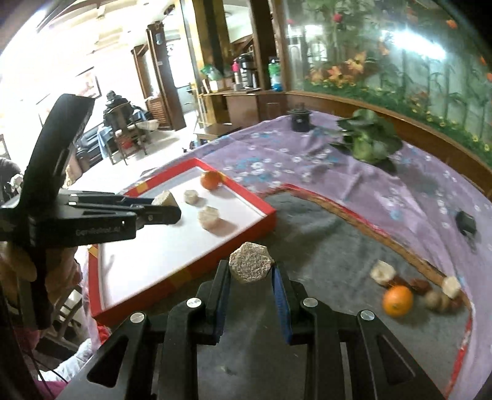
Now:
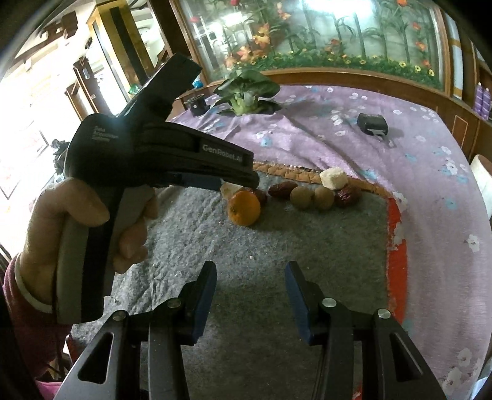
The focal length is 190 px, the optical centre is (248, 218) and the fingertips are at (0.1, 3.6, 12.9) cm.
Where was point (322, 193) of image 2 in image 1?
[445, 301]
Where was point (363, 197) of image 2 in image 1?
[461, 308]
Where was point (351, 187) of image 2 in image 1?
[459, 299]
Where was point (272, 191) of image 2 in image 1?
[415, 287]
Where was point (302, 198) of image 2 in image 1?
[434, 302]
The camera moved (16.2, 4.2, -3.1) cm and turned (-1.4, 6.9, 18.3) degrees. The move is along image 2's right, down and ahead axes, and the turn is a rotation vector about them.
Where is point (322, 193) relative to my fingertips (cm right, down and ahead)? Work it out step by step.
In image 1: (445, 301)
Lens distortion: too large to triangulate
Estimated depth ≈ 16.7 cm
Right of the camera ≈ 7.0 cm
Down from the camera ≈ -2.3 cm
Offset = (right, down, depth) − fingertips = (7.0, -2.3, 16.7) − (0.1, 3.6, 12.9) = (6.9, -5.9, 3.8) cm
If I closed now, would that point be between the fingertips? no
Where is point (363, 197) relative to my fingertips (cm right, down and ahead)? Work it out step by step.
In image 1: (461, 308)
Lens distortion: too large to triangulate
Estimated depth ≈ 16.2 cm
Right of the camera ≈ 11.5 cm
Down from the camera ≈ -2.1 cm
Offset = (right, down, depth) − fingertips = (11.5, -2.1, 16.2) − (0.1, 3.6, 12.9) = (11.4, -5.7, 3.3) cm
If I closed now, would that point be between the fingertips? no
